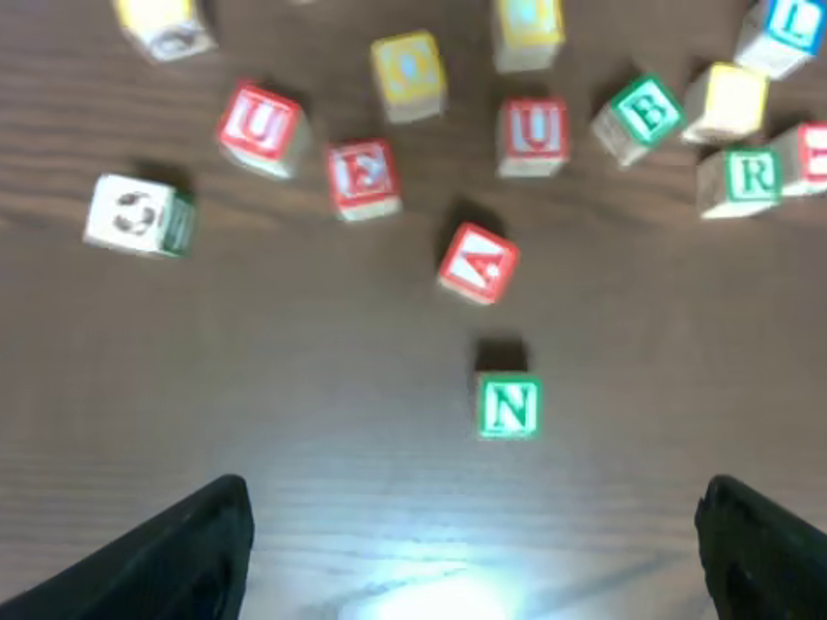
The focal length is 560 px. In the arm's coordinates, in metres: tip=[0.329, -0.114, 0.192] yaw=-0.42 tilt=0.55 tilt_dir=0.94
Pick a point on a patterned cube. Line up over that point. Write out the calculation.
Patterned cube: at (404, 54)
Spot straight below the gripper: (420, 403)
Gap right in the image ~ -0.012 m
Gap up in the image ~ 0.172 m
Image right, in the arm's axes = (cos(yaw), sin(yaw)) = (cos(-0.42), sin(-0.42)) = (0.913, -0.408)
Image up, in the arm's axes = (-sin(yaw), cos(yaw)) = (0.408, 0.913)
Move = gap right * image right + gap up * image up = -0.012 * (0.913, -0.408) + 0.172 * (0.408, 0.913) = (0.059, 0.162) m
Target = tip + move = (0.329, -0.114) + (0.059, 0.162) = (0.388, 0.048) m
Length of the move = sqrt(0.059**2 + 0.162**2) = 0.172 m
Already lined up (within 0.02 m)? 0.172 >= 0.02, so no
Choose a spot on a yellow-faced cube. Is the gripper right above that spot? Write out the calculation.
Yellow-faced cube: at (726, 97)
Spot straight below the gripper: (420, 403)
Gap right in the image ~ 0.152 m
Gap up in the image ~ 0.160 m
Image right, in the arm's axes = (cos(yaw), sin(yaw)) = (cos(-0.42), sin(-0.42)) = (0.913, -0.408)
Image up, in the arm's axes = (-sin(yaw), cos(yaw)) = (0.408, 0.913)
Move = gap right * image right + gap up * image up = 0.152 * (0.913, -0.408) + 0.160 * (0.408, 0.913) = (0.204, 0.084) m
Target = tip + move = (0.329, -0.114) + (0.204, 0.084) = (0.533, -0.030) m
Length of the move = sqrt(0.204**2 + 0.084**2) = 0.221 m
Lined up (within 0.02 m)? 0.221 >= 0.02, so no
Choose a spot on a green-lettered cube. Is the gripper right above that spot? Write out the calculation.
Green-lettered cube: at (641, 117)
Spot straight below the gripper: (420, 403)
Gap right in the image ~ 0.108 m
Gap up in the image ~ 0.147 m
Image right, in the arm's axes = (cos(yaw), sin(yaw)) = (cos(-0.42), sin(-0.42)) = (0.913, -0.408)
Image up, in the arm's axes = (-sin(yaw), cos(yaw)) = (0.408, 0.913)
Move = gap right * image right + gap up * image up = 0.108 * (0.913, -0.408) + 0.147 * (0.408, 0.913) = (0.159, 0.090) m
Target = tip + move = (0.329, -0.114) + (0.159, 0.090) = (0.488, -0.024) m
Length of the move = sqrt(0.159**2 + 0.090**2) = 0.183 m
Lined up (within 0.02 m)? 0.183 >= 0.02, so no
